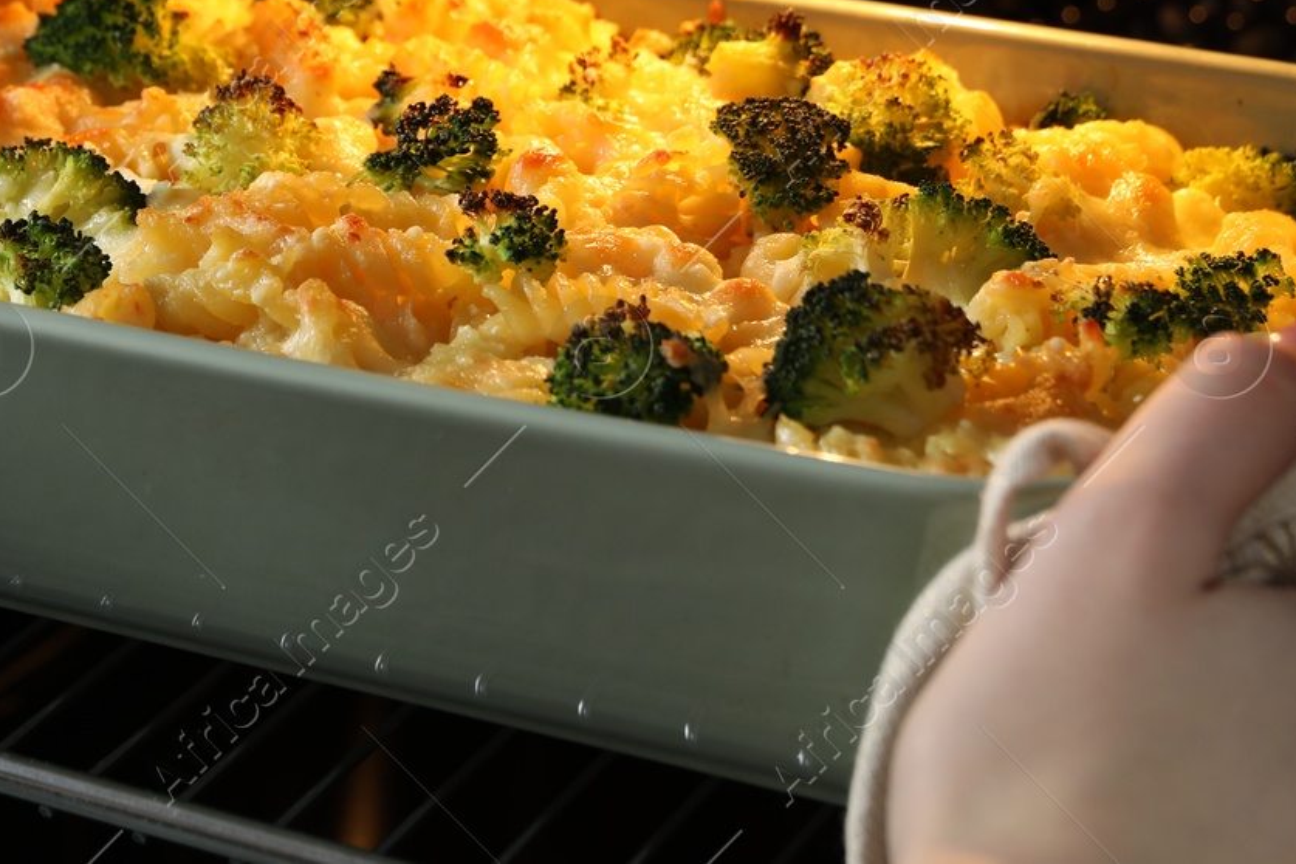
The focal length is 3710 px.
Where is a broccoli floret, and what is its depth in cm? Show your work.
Pixel: (1189, 302)
Edge pixels: (1083, 318), (1289, 277)
Size in the image = √((1289 − 1083)² + (318 − 277)²) = 210 px
Physical size ≈ 3.5 cm
Depth = focal length × physical size / size in the image = 3710 × 3.5 / 210 = 61.8 cm
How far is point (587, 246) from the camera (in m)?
0.664
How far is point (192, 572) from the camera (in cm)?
61.3
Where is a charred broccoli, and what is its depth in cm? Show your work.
Pixel: (869, 356)
Edge pixels: (765, 367), (979, 342)
Size in the image = √((979 − 765)² + (367 − 342)²) = 215 px
Physical size ≈ 3.4 cm
Depth = focal length × physical size / size in the image = 3710 × 3.4 / 215 = 58.7 cm
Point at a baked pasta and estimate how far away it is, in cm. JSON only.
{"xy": [490, 191], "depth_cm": 67.3}
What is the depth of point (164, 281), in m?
0.647
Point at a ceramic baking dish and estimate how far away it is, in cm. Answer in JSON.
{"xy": [279, 446], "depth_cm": 59.5}
